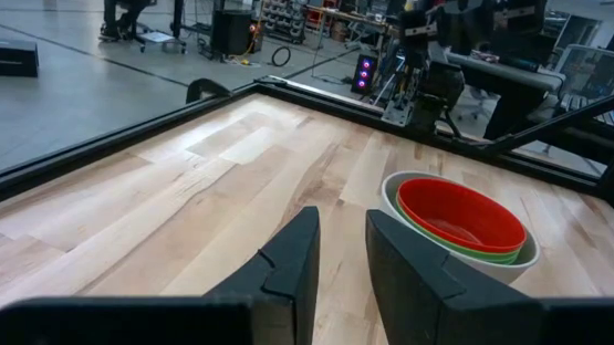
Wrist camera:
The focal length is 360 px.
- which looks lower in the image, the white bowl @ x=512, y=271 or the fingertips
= the white bowl @ x=512, y=271
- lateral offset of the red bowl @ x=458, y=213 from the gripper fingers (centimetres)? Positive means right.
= 14.5
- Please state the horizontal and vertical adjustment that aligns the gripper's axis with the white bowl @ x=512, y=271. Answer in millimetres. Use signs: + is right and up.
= [144, -116]
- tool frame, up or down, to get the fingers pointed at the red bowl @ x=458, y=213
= down
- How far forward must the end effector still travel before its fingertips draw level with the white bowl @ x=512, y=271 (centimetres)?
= 13.1
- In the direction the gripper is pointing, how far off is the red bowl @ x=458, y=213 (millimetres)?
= 239
